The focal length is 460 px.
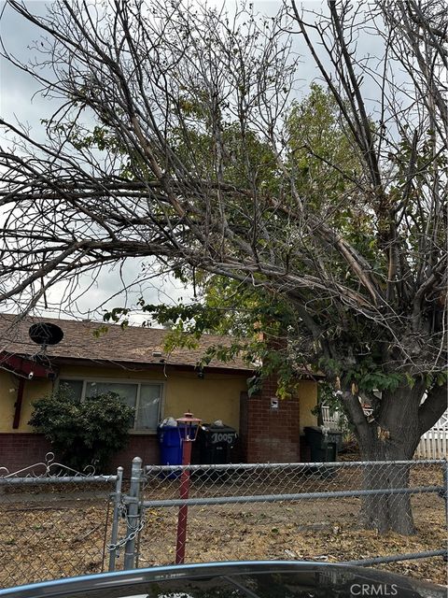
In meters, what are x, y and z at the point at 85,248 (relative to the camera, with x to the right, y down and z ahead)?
(-1.58, -0.58, 5.22)

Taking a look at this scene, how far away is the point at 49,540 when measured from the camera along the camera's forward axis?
18.0ft

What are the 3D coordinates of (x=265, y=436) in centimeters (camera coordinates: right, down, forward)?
(103, 341, 1134)

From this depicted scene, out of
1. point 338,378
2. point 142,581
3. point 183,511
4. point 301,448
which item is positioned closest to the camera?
point 142,581

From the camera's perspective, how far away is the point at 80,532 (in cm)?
586

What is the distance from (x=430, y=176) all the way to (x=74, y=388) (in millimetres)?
8395

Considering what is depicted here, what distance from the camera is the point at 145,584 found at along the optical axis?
164 cm

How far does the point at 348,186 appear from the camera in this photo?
6.62m

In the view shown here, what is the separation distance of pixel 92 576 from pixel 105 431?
25.8ft

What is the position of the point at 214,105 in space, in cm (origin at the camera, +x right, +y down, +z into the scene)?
(-12, -235, 556)

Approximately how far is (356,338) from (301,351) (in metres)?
0.93

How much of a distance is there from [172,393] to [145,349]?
1.35 metres

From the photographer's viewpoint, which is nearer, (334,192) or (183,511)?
(183,511)

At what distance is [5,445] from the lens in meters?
9.39

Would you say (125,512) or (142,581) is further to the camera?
(125,512)

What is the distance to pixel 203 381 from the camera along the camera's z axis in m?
11.8

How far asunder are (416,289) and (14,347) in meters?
7.35

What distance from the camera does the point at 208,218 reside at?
5.08 m

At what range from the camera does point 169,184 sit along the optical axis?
5.29 meters

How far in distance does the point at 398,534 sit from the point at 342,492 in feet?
8.49

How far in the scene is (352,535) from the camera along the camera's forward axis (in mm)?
5703

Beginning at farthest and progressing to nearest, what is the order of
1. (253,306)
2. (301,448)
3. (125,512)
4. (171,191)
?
1. (301,448)
2. (253,306)
3. (171,191)
4. (125,512)
